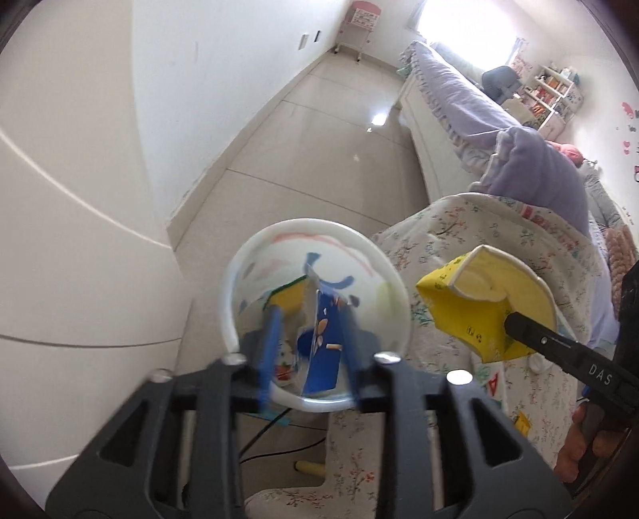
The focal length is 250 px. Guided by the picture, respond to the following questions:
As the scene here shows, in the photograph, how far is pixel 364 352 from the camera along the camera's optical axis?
0.082m

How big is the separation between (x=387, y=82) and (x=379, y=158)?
150.5 centimetres

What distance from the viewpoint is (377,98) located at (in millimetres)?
1398

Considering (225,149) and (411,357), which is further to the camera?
(225,149)

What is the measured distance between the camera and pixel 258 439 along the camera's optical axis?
359mm

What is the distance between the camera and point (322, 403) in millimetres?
167

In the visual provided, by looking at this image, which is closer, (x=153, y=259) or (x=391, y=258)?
(x=153, y=259)

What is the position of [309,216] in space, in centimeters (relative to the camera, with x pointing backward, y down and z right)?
(-67.2, -9.6, -0.1)

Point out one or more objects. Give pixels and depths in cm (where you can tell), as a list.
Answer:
- blue carton (324, 351)
- white bin (240, 280)
- yellow sponge (286, 302): 30.4 cm

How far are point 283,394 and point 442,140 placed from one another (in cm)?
96.0

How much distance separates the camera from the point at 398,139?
3.655ft

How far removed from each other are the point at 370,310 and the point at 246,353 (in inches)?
9.15

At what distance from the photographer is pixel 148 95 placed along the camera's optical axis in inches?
9.11

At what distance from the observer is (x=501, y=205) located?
0.911 ft

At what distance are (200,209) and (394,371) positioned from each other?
0.619m

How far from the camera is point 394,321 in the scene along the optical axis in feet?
0.787

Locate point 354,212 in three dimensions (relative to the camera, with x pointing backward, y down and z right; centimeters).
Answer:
(-73.0, -11.8, 13.4)

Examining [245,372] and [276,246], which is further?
[276,246]
